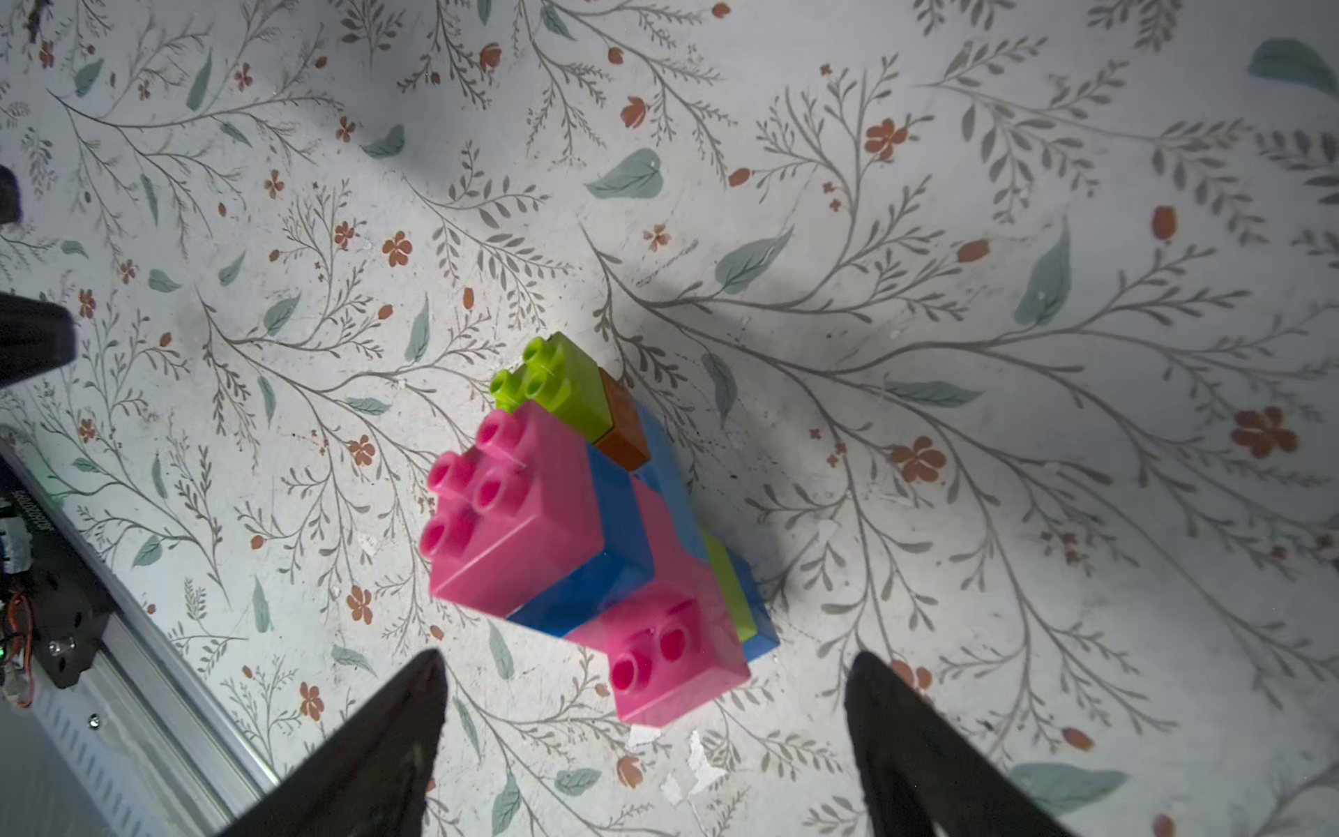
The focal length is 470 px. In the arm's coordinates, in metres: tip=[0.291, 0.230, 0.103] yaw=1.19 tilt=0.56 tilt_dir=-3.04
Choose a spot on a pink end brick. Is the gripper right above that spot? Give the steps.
Pink end brick: pixel (513, 530)
Where the gripper would land: (678, 630)
Offset right in the picture: about -0.024 m
Offset up in the picture: about 0.029 m
Picture right, in the arm's axes = (cos(yaw), sin(yaw)) = (cos(1.19), sin(1.19)) = (0.372, 0.928)
Picture up, in the arm's axes = (-sin(yaw), cos(yaw)) = (-0.928, 0.372)
Move = offset right * picture right + offset up * picture up = -0.024 * (0.372, 0.928) + 0.029 * (-0.928, 0.372) = (-0.036, -0.011) m
Goal = tip + move = (0.291, 0.230) + (-0.036, -0.011) = (0.255, 0.219) m
Length of the move = sqrt((-0.036)^2 + (-0.011)^2) = 0.038 m
Lined up (within 0.02 m)? 0.038 >= 0.02, so no
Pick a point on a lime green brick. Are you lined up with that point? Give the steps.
Lime green brick: pixel (555, 376)
Where the gripper would land: (678, 630)
Offset right in the picture: about -0.041 m
Offset up in the picture: about 0.061 m
Picture right, in the arm's axes = (cos(yaw), sin(yaw)) = (cos(1.19), sin(1.19)) = (0.372, 0.928)
Picture up, in the arm's axes = (-sin(yaw), cos(yaw)) = (-0.928, 0.372)
Move = offset right * picture right + offset up * picture up = -0.041 * (0.372, 0.928) + 0.061 * (-0.928, 0.372) = (-0.072, -0.015) m
Goal = tip + move = (0.291, 0.230) + (-0.072, -0.015) = (0.219, 0.215) m
Length of the move = sqrt((-0.072)^2 + (-0.015)^2) = 0.074 m
Lined up (within 0.02 m)? 0.074 >= 0.02, so no
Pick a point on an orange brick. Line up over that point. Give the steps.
Orange brick: pixel (621, 443)
Where the gripper would land: (678, 630)
Offset right in the picture: about -0.025 m
Offset up in the picture: about 0.043 m
Picture right, in the arm's axes = (cos(yaw), sin(yaw)) = (cos(1.19), sin(1.19)) = (0.372, 0.928)
Picture up, in the arm's axes = (-sin(yaw), cos(yaw)) = (-0.928, 0.372)
Move = offset right * picture right + offset up * picture up = -0.025 * (0.372, 0.928) + 0.043 * (-0.928, 0.372) = (-0.049, -0.007) m
Goal = tip + move = (0.291, 0.230) + (-0.049, -0.007) = (0.242, 0.223) m
Length of the move = sqrt((-0.049)^2 + (-0.007)^2) = 0.049 m
Lined up already (within 0.02 m)? 0.049 >= 0.02, so no
